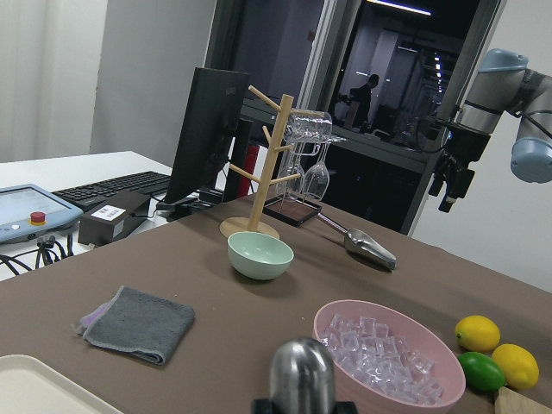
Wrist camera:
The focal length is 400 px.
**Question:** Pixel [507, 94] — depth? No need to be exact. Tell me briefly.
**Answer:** Around 0.70m.

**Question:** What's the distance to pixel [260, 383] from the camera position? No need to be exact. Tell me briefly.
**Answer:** 0.53m or so.

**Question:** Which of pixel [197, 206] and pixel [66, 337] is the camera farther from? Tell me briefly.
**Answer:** That's pixel [197, 206].

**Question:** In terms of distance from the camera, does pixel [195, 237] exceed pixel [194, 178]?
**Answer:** No

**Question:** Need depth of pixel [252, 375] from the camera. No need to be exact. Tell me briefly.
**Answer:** I'd estimate 0.54m.

